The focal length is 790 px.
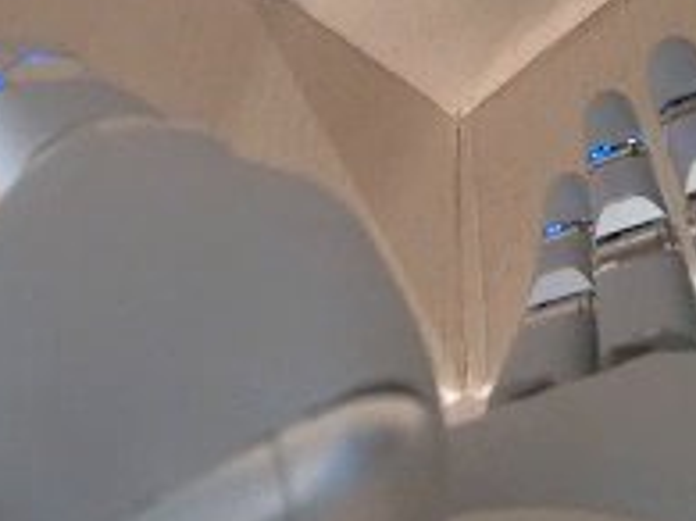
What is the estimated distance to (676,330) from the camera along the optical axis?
100 millimetres

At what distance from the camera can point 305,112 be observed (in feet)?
0.982

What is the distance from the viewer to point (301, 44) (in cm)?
31.3

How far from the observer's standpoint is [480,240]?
0.322m

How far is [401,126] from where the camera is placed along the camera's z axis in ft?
1.091

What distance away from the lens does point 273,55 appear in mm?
300

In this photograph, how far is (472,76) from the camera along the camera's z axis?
0.342m

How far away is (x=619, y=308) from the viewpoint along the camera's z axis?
0.106 meters

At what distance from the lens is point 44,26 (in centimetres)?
24.1
